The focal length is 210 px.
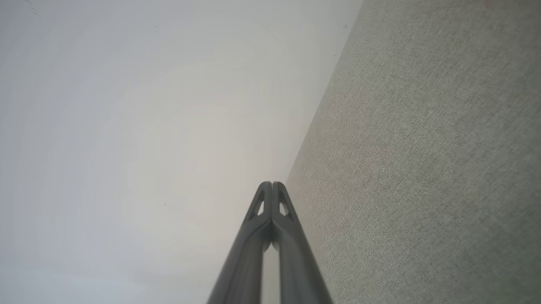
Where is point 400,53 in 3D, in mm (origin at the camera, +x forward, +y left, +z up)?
(200, -125, 95)

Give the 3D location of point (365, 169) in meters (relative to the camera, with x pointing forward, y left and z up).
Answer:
(0.214, -0.095, -0.018)

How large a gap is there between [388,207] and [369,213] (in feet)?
0.075

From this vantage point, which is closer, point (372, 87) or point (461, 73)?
point (461, 73)

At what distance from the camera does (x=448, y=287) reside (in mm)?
125

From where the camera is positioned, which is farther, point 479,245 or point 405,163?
point 405,163

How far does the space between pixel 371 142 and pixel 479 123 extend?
9.3 cm

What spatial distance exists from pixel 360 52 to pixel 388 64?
78 mm

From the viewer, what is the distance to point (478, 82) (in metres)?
0.128

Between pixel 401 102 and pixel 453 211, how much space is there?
0.100 metres

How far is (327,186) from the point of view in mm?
283

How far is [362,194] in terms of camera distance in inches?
8.31

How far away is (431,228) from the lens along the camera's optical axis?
0.465ft

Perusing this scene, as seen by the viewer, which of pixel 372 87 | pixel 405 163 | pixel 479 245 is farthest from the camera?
pixel 372 87

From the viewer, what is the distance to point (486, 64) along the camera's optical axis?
0.409ft

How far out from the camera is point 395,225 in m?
0.169

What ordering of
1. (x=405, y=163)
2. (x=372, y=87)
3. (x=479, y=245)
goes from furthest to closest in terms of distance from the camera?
1. (x=372, y=87)
2. (x=405, y=163)
3. (x=479, y=245)

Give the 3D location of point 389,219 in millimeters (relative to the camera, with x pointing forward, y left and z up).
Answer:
(174, -99, -56)

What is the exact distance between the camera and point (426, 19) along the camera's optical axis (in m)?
0.176

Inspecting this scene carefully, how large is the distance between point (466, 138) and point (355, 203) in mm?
115

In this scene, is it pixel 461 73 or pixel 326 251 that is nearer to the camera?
pixel 461 73

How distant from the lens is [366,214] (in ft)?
0.657

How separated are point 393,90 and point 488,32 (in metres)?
0.079
